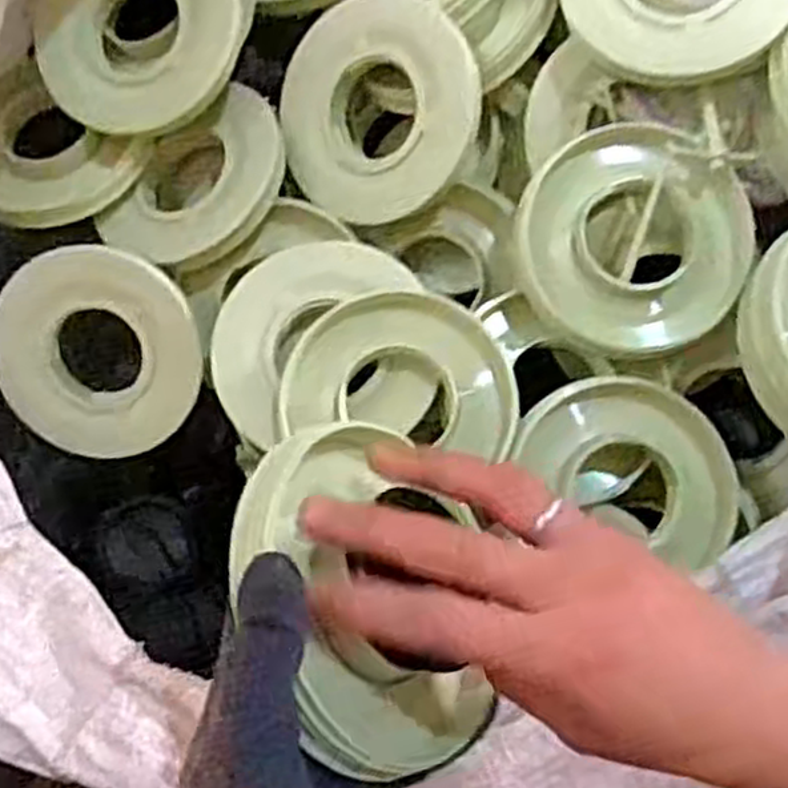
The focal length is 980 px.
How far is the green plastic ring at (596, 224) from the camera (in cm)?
55.4
